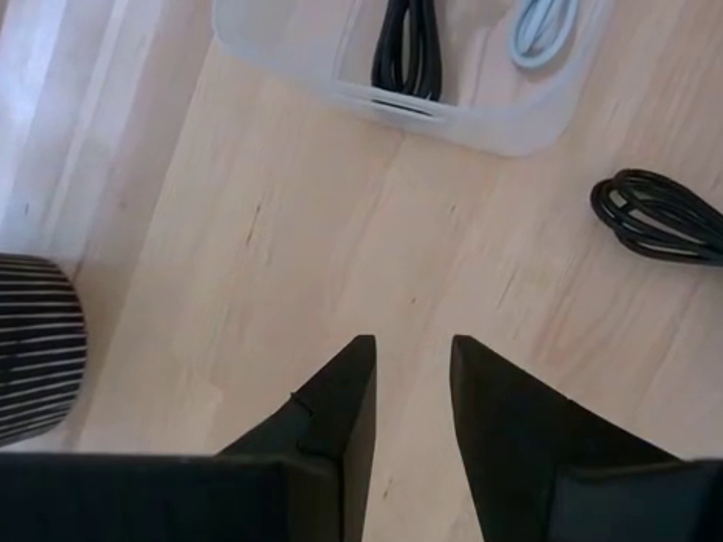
depth check: point column 122, row 40 vs point column 620, row 238, which is farther
=> point column 122, row 40
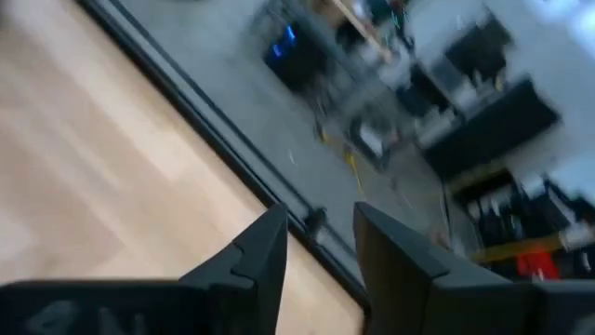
depth check: point column 299, row 169 vs point column 173, row 153, which is farther
=> point column 299, row 169
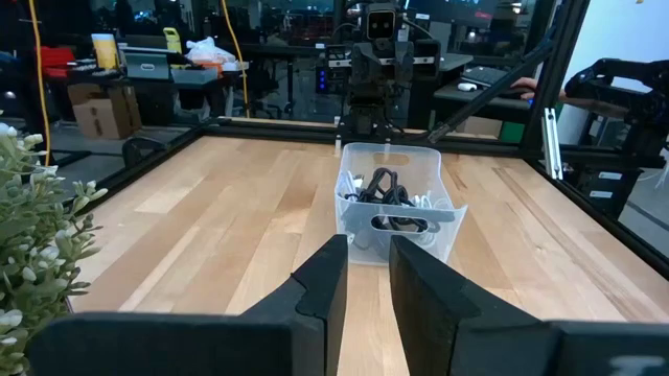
depth check: point column 20, row 42 vs point column 252, row 59, which is farther
=> point column 252, row 59
